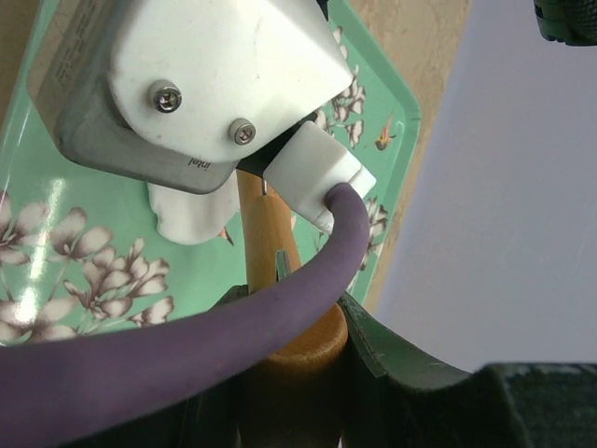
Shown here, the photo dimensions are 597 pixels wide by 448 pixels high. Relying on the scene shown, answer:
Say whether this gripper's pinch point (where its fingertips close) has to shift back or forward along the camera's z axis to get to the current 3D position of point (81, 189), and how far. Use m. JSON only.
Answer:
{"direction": "forward", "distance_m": 0.069}

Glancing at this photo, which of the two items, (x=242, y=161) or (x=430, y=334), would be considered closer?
(x=242, y=161)

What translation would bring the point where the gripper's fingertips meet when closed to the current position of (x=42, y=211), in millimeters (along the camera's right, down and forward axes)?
(-128, -35, 56)

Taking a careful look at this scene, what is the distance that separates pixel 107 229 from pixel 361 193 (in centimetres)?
18.7

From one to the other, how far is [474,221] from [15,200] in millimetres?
576

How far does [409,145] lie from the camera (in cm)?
54.4

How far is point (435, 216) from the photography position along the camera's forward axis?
64.0 centimetres

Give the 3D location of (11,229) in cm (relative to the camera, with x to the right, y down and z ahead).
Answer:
(-14.0, 0.3, 19.5)

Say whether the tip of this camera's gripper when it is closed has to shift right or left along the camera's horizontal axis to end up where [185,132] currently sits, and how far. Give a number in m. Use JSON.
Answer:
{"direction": "left", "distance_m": 0.020}

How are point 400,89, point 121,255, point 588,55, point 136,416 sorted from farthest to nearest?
point 588,55, point 400,89, point 121,255, point 136,416

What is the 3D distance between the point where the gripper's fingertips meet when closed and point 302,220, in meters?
0.231

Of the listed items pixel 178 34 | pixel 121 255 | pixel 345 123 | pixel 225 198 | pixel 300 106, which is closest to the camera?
pixel 178 34

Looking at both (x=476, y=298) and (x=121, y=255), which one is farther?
(x=476, y=298)

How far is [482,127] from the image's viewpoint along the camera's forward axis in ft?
2.027

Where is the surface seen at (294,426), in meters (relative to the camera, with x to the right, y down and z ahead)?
(-0.001, 0.048, 0.096)

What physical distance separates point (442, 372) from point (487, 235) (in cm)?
57.9

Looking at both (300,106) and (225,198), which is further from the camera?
(225,198)

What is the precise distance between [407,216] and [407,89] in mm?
242

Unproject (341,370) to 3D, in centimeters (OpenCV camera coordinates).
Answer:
(1.0, 3.5, 9.5)

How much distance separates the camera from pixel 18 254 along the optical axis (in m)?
0.200

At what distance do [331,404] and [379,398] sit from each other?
0.097 ft

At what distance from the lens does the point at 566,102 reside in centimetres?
56.0

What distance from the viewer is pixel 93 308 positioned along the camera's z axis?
0.790 ft

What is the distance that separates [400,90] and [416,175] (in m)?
0.188

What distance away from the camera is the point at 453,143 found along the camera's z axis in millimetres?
638

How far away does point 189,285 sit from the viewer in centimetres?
30.0

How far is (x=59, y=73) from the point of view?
75 millimetres
